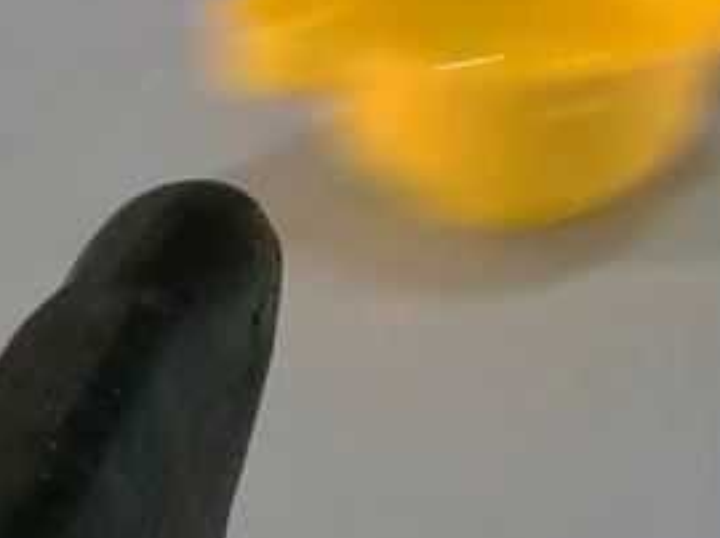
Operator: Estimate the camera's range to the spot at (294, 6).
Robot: 11.1 in.
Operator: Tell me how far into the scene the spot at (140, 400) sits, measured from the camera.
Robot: 2.8 in.
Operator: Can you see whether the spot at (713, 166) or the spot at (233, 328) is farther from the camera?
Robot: The spot at (713, 166).
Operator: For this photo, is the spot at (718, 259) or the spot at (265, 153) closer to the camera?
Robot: The spot at (718, 259).
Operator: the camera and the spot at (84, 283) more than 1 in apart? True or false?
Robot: True.
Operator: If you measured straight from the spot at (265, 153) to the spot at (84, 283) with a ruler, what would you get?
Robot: 9.4 in.
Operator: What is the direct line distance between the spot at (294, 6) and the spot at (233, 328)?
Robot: 8.1 in.
